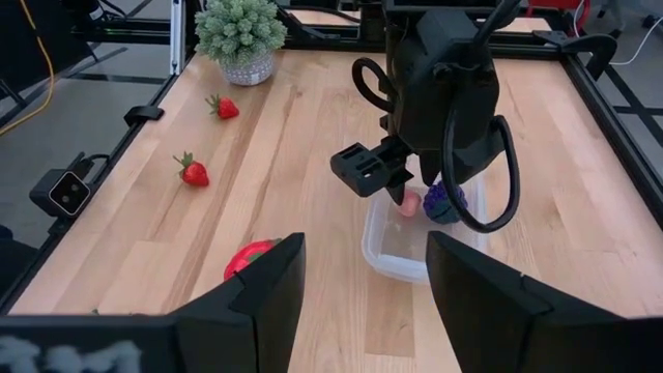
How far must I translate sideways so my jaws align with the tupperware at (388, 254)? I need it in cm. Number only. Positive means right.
5.3
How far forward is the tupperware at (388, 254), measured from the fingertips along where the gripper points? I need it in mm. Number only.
238
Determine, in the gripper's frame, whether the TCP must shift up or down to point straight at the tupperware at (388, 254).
down
